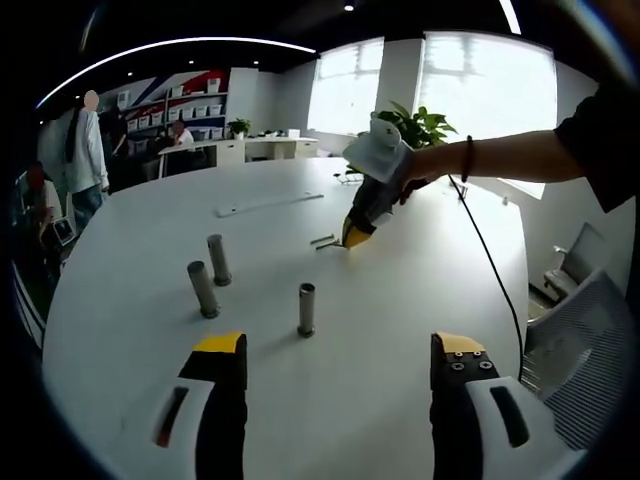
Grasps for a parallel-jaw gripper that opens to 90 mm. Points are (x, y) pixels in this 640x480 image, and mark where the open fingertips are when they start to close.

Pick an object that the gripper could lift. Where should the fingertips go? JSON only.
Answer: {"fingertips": [[287, 309], [325, 312]]}

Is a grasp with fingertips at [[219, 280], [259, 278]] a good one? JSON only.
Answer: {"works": false, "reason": "misses"}

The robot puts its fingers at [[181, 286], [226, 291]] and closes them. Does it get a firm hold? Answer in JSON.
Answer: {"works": true}

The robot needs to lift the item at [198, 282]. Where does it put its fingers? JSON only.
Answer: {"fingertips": [[185, 295], [220, 283]]}

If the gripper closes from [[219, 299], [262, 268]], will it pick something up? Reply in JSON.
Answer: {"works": false, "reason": "misses"}

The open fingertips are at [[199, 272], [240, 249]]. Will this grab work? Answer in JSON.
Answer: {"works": true}

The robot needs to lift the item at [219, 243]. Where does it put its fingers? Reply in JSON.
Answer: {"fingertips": [[205, 258], [231, 260]]}

